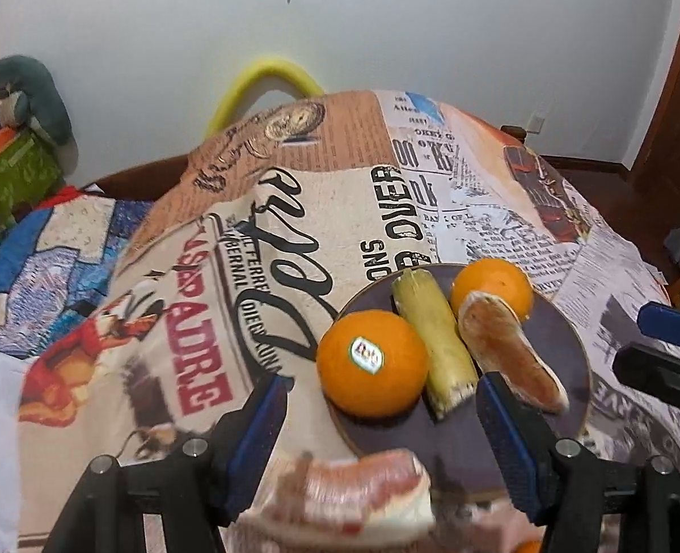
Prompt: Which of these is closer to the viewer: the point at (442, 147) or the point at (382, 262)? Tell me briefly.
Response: The point at (382, 262) is in front.

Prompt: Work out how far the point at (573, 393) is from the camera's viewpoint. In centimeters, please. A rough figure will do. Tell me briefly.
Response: 20 centimeters from the camera.

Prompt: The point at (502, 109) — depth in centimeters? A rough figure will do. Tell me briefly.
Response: It's 138 centimeters away.

